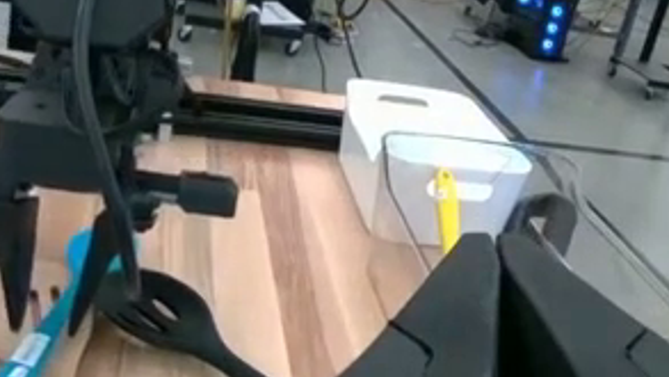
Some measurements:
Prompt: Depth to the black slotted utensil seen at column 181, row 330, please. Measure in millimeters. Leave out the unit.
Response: 468

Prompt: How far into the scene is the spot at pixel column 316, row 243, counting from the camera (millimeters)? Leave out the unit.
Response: 615

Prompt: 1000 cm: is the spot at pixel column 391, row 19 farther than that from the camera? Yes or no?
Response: no

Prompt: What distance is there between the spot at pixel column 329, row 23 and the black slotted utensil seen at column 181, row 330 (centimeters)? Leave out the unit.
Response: 432.0

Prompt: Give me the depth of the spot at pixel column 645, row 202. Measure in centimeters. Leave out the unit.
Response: 315.9

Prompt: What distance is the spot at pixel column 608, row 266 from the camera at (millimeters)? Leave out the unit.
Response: 631

